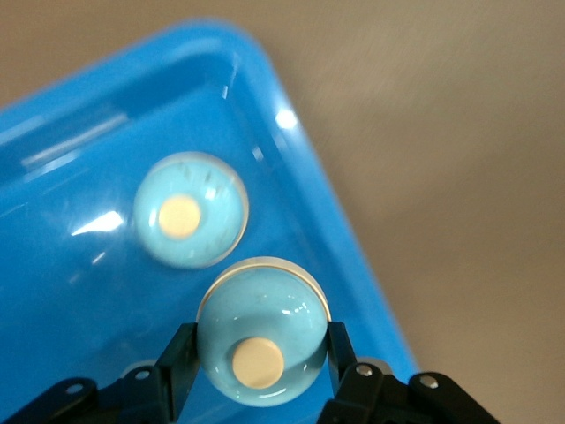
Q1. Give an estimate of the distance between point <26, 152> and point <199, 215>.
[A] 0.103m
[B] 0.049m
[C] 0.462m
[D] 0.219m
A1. [A]

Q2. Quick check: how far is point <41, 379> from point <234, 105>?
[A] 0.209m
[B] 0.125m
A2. [A]

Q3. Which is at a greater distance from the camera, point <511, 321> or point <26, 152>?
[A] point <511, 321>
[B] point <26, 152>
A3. [A]

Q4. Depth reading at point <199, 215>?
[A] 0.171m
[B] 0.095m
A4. [A]

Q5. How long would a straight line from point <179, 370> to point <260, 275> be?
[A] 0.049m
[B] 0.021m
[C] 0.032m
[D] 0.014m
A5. [A]

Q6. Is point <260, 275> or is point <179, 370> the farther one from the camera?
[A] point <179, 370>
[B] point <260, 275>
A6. [B]

